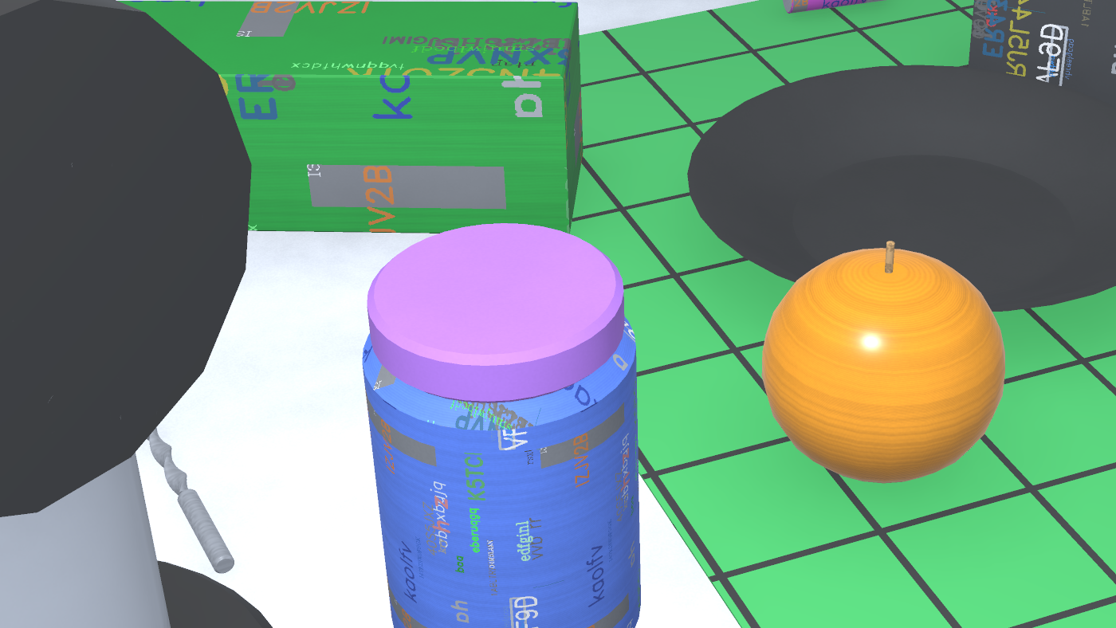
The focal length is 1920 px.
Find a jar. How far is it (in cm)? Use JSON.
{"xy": [504, 432], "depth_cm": 48.8}
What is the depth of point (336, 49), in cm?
74.0
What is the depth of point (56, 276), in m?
0.377
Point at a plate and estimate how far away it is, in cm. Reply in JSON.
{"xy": [921, 178], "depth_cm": 77.1}
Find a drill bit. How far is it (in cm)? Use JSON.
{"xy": [192, 508], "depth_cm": 61.1}
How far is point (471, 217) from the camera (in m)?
0.751
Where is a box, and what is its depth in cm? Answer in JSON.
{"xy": [396, 109], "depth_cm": 72.7}
